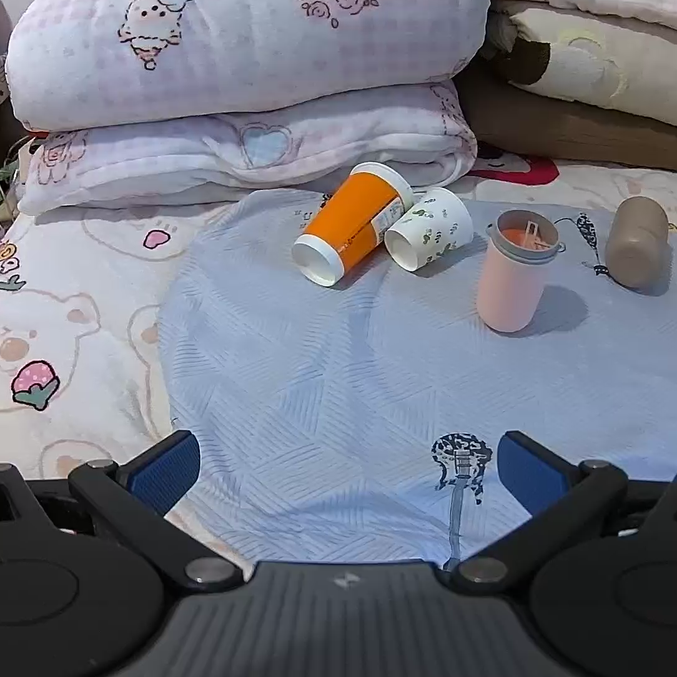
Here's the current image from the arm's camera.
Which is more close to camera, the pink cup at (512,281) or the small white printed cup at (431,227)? That's the pink cup.
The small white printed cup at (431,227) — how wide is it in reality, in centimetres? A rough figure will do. Somewhere near 6 centimetres.
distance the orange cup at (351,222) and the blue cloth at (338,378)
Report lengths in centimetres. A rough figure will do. About 16 centimetres, straight-line.
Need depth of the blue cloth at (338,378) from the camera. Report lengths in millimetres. About 416 millimetres from the camera.
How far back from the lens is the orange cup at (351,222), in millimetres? Looks like 470 millimetres.
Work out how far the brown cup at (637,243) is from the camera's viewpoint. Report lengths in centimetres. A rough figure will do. Depth: 44 centimetres.
